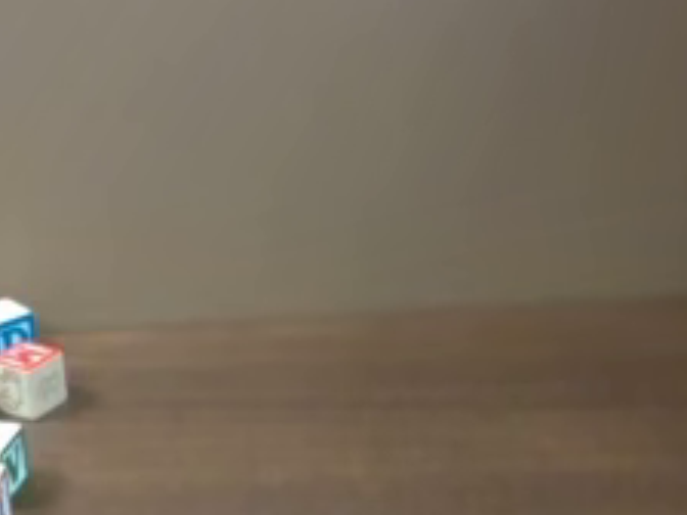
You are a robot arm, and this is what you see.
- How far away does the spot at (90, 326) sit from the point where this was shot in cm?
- Seen from the camera, the spot at (90, 326) lies at a depth of 61.7cm.
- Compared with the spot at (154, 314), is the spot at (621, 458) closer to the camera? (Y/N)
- Y
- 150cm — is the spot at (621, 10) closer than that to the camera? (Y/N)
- Y
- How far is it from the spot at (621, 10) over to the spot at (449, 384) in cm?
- Going straight from the spot at (621, 10) to the spot at (449, 384) covers 23.1cm.
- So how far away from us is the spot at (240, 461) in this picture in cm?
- The spot at (240, 461) sits 47.6cm from the camera.
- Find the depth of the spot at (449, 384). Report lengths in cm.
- The estimated depth of the spot at (449, 384) from the camera is 55.5cm.
